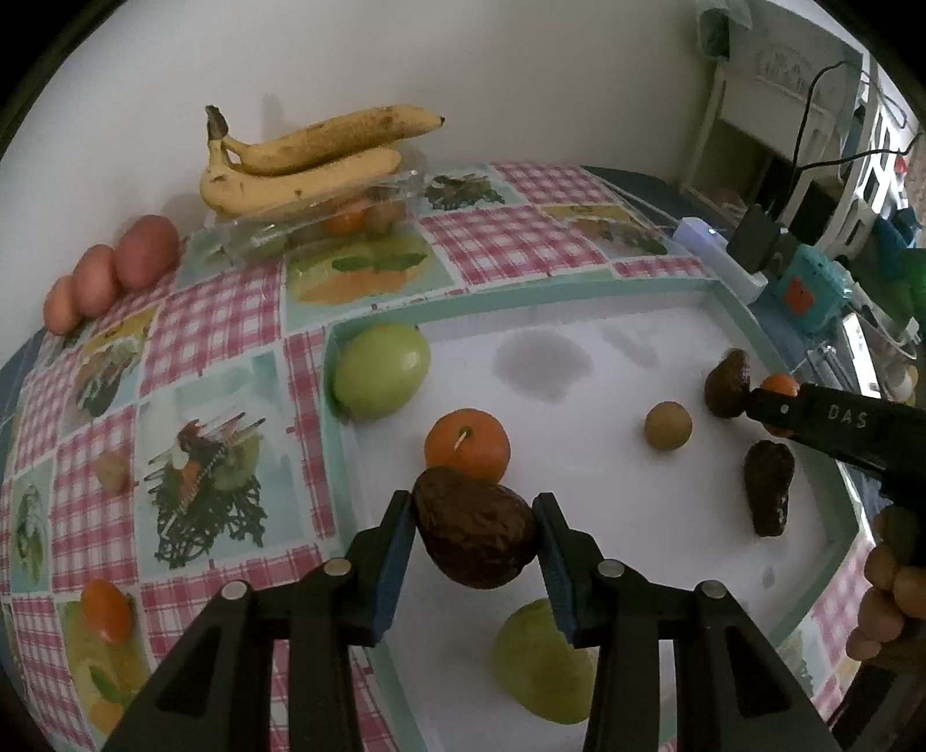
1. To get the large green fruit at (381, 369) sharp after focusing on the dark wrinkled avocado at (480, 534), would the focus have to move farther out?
Yes.
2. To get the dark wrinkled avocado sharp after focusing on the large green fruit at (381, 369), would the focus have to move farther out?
No.
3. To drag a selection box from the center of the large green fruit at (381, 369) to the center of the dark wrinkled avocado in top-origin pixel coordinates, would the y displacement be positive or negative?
Positive.
